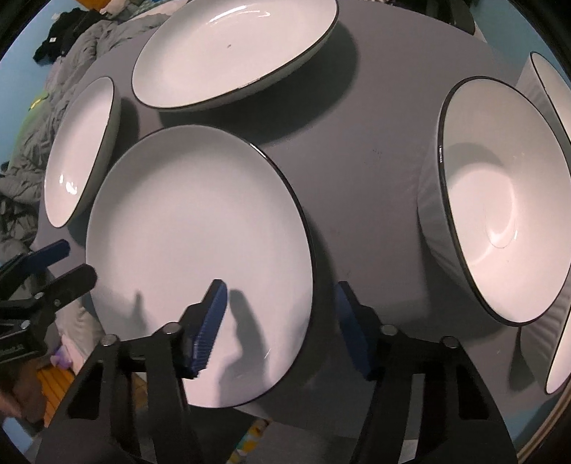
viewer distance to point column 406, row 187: 12.5 cm
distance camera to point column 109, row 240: 14.7 cm
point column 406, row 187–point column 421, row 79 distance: 9.5 cm
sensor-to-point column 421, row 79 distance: 12.0 cm
